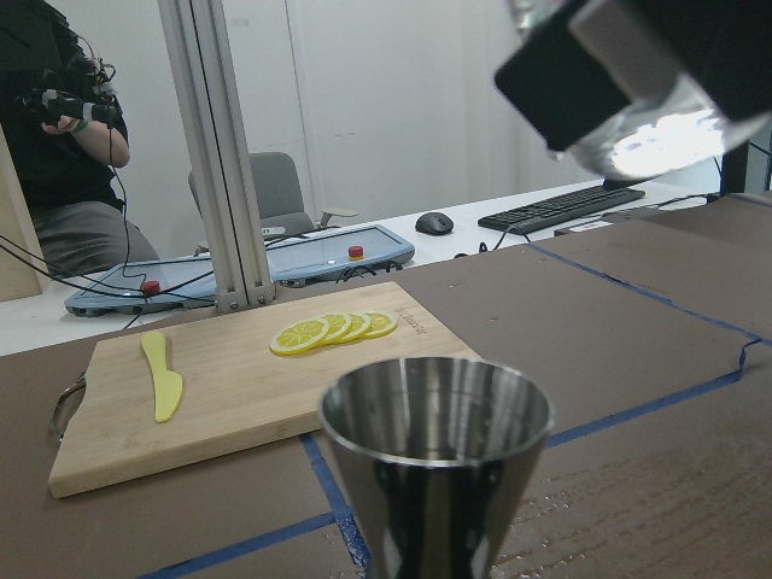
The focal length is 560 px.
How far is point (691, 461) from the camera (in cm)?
35.5
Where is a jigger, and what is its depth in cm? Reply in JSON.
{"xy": [438, 437], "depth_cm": 14.2}
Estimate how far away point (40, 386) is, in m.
0.534
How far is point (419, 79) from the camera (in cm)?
265.3
